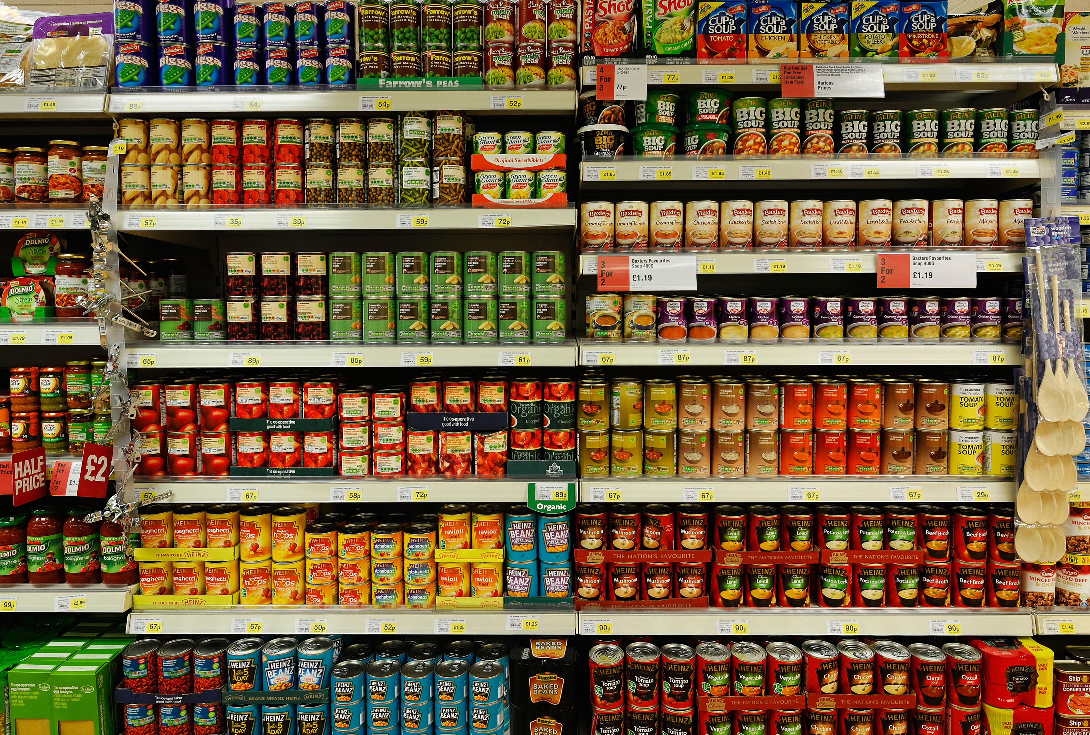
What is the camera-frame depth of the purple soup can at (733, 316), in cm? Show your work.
Edge pixels: (733, 297), (733, 341)
Actual size parallel to the image plane ~ 15.2 cm
Size in pixels = 341 - 297 = 44 px
Focal length ~ 600 px
Distance = focal length * actual size / size in pixels = 600 * 15.2 / 44 = 207.3 cm
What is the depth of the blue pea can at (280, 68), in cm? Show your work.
Edge pixels: (279, 47), (279, 85)
Actual size parallel to the image plane ~ 13.1 cm
Size in pixels = 85 - 47 = 38 px
Distance = focal length * actual size / size in pixels = 600 * 13.1 / 38 = 206.8 cm
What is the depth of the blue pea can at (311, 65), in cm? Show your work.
Edge pixels: (309, 46), (309, 85)
Actual size parallel to the image plane ~ 13.2 cm
Size in pixels = 85 - 46 = 39 px
Distance = focal length * actual size / size in pixels = 600 * 13.2 / 39 = 203.1 cm
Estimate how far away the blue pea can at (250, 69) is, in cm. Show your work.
Edge pixels: (248, 48), (248, 86)
Actual size parallel to the image plane ~ 13.1 cm
Size in pixels = 86 - 48 = 38 px
Distance = focal length * actual size / size in pixels = 600 * 13.1 / 38 = 206.8 cm
